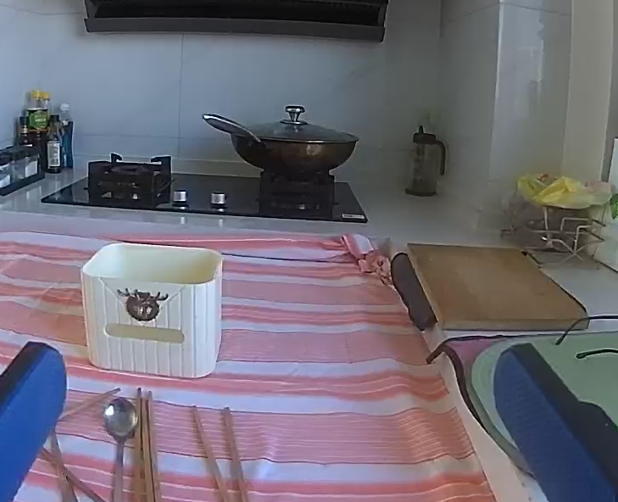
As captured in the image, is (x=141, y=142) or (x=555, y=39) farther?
(x=141, y=142)

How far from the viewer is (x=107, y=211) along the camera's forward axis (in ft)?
3.471

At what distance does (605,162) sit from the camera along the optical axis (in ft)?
3.013

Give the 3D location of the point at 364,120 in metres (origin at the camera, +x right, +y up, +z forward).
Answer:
(0.172, 0.391, 1.539)

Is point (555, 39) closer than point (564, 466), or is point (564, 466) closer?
point (564, 466)

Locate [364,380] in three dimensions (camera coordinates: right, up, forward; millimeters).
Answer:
(69, -159, 623)

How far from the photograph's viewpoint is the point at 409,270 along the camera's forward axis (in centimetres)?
84.6

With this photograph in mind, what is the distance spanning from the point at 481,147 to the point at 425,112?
443 millimetres

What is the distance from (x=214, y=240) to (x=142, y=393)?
1.548 feet

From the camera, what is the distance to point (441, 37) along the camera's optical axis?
1.445 m

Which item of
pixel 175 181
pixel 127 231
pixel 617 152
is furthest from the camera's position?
pixel 175 181

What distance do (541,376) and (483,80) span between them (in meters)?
1.152

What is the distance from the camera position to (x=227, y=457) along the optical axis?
0.477 meters

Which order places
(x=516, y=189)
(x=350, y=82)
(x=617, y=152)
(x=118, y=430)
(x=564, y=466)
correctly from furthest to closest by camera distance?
(x=350, y=82) → (x=516, y=189) → (x=617, y=152) → (x=118, y=430) → (x=564, y=466)

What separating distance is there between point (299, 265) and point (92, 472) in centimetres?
62.3

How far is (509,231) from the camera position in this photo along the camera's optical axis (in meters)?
1.067

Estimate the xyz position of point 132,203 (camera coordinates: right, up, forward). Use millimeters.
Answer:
(-403, 103, 1142)

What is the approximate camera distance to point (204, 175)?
1.502m

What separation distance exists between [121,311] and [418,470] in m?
0.367

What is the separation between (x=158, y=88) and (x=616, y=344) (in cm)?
140.0

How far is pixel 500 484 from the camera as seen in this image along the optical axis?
410mm

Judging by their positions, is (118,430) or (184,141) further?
(184,141)

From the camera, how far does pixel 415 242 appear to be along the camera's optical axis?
1.011 m
